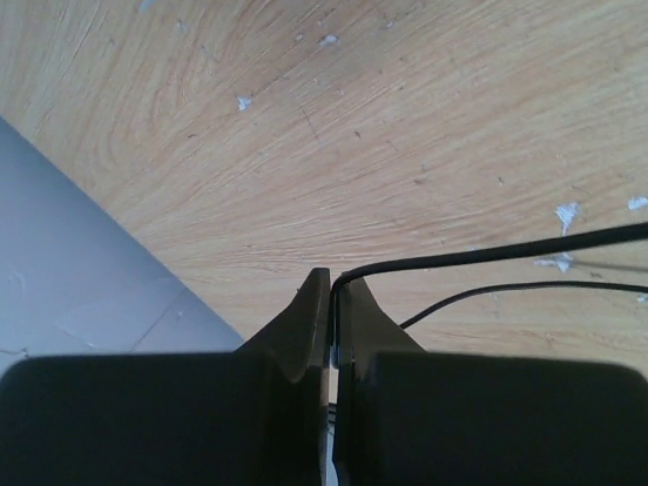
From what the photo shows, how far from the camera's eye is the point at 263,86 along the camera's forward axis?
0.678ft

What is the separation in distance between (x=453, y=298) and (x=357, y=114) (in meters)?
0.121

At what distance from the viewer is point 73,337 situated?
18.93 inches

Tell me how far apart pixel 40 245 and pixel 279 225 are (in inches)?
12.41

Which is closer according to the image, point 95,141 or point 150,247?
point 95,141

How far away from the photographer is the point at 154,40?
0.731 feet

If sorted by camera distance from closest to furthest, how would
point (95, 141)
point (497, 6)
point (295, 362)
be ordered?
1. point (295, 362)
2. point (497, 6)
3. point (95, 141)

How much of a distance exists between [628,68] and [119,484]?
0.493ft

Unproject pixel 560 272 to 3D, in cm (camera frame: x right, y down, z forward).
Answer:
(10.2, 1.3, 19.6)

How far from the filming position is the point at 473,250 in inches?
8.46

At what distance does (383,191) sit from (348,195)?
0.023 metres

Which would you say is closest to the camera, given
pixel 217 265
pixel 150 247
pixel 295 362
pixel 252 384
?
pixel 252 384

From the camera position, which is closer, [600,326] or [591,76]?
[591,76]

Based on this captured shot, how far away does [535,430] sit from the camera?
0.031 meters

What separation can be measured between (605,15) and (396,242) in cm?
14.3

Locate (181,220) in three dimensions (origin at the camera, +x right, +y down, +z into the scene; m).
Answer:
(-0.115, -0.019, 0.373)

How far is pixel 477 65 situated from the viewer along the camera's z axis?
0.146 metres

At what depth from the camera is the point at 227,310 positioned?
0.490m

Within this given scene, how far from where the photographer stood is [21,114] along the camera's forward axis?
1.263 ft

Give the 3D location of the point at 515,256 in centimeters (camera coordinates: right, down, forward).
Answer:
(8.6, 0.6, 20.4)

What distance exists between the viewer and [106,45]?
248 mm

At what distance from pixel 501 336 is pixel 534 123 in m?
0.142

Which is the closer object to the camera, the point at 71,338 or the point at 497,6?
the point at 497,6
